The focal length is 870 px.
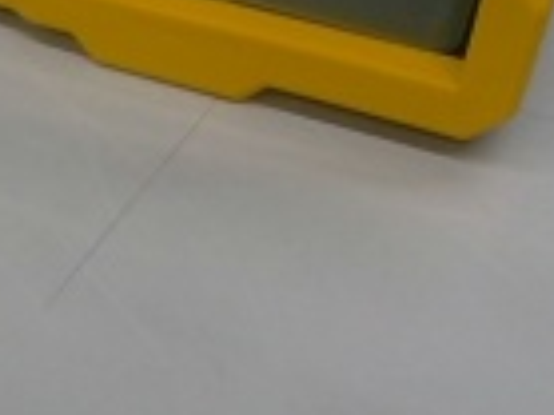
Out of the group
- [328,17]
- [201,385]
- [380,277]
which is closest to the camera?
[201,385]

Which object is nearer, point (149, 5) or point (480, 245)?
point (480, 245)

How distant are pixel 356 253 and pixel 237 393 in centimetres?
5.4

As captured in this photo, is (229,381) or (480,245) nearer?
(229,381)

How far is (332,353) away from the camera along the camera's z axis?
0.625ft

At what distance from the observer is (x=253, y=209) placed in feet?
0.740

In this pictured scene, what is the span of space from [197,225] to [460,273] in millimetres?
66

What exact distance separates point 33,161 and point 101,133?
22 millimetres

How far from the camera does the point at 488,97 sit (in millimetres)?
230

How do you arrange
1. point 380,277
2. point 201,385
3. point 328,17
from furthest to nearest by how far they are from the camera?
1. point 328,17
2. point 380,277
3. point 201,385

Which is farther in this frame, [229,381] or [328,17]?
[328,17]

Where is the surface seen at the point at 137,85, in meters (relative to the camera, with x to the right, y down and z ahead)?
(-0.043, -0.037, 0.266)

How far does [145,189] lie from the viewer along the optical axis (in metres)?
0.227

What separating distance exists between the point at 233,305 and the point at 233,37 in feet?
0.283

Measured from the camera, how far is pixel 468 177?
24.4cm

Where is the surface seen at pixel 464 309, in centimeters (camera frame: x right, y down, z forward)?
(4.4, 2.4, 20.5)

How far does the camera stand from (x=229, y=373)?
0.183 meters

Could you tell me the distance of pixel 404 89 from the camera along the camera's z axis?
0.782 feet

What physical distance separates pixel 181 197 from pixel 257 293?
39 mm

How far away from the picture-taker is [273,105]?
0.862 ft

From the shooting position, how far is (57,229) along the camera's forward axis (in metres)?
0.212

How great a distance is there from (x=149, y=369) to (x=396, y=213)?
83mm

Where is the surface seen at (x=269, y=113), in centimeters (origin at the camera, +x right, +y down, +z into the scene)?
(-0.3, -2.8, 25.9)
